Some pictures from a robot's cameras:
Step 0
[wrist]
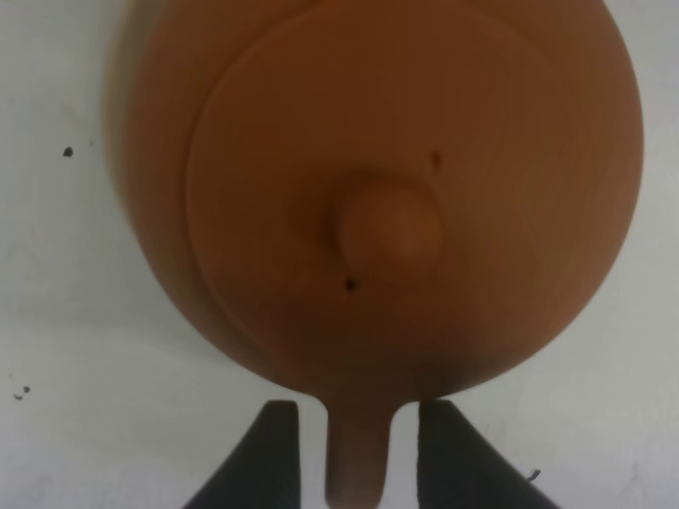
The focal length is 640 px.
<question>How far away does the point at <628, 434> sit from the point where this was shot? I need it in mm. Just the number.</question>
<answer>195</answer>
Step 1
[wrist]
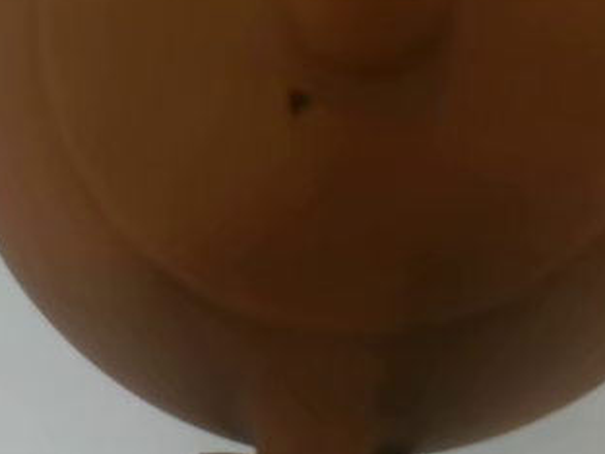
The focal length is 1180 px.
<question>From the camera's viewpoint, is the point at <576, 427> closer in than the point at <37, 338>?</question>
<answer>yes</answer>
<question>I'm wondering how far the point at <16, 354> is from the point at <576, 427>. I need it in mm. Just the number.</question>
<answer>139</answer>
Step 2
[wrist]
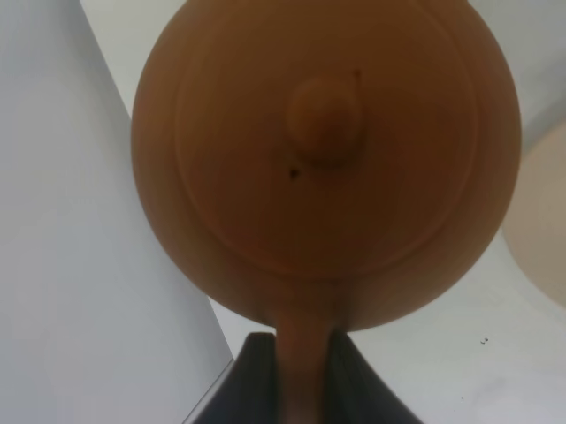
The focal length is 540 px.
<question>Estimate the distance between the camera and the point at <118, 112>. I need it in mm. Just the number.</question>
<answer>294</answer>
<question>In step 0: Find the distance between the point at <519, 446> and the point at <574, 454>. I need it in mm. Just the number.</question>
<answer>17</answer>
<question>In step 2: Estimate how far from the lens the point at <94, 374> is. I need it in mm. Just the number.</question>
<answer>343</answer>
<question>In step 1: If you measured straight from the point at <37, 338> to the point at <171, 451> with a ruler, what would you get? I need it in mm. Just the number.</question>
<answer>44</answer>
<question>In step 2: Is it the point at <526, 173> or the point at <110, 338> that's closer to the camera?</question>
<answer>point at <526, 173></answer>
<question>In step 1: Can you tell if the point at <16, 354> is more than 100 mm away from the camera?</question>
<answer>yes</answer>
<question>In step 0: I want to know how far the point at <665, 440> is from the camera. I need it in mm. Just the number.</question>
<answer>196</answer>
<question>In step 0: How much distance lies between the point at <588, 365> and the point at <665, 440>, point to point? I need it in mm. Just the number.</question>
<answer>37</answer>
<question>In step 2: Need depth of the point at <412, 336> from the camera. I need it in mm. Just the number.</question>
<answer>265</answer>
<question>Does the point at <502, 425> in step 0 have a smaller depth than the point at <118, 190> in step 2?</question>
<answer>yes</answer>
